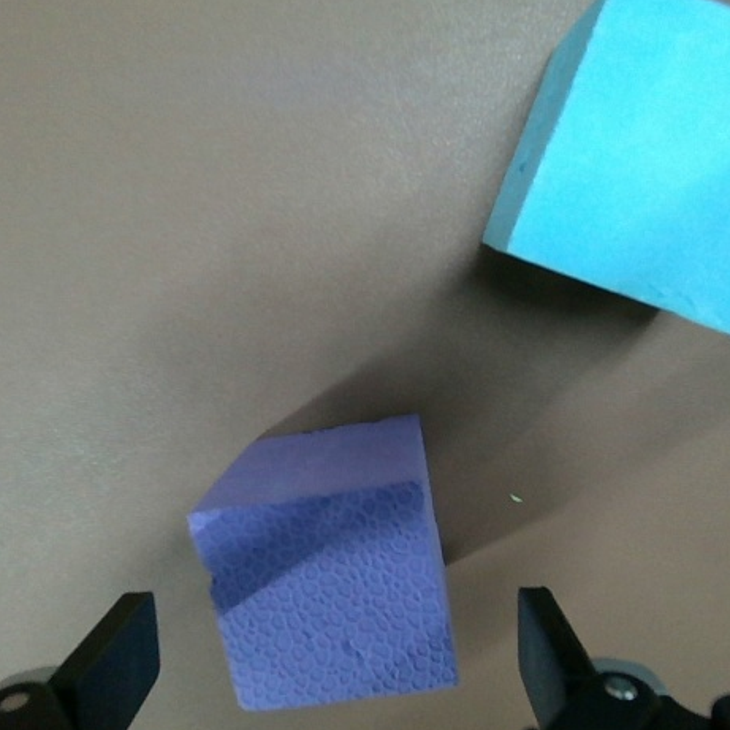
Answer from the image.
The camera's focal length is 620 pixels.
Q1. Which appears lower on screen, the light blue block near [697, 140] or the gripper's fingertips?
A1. the gripper's fingertips

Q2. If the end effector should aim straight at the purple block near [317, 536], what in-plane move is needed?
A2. 0.4 cm left / 2.2 cm up

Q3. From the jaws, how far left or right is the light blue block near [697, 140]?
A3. 7.5 cm right

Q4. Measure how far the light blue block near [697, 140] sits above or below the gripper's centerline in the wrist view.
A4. 11.1 cm up

